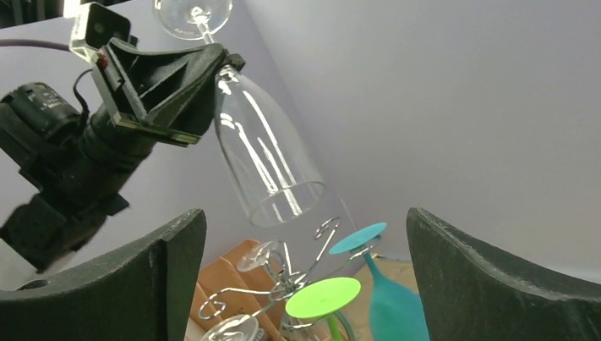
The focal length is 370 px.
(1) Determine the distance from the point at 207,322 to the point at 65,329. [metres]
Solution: 0.841
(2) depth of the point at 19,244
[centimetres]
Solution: 35.6
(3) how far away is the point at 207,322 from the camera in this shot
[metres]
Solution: 0.825
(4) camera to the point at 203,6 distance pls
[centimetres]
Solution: 31.2
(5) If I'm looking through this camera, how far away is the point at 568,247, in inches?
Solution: 26.0
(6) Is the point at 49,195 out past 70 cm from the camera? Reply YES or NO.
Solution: NO.
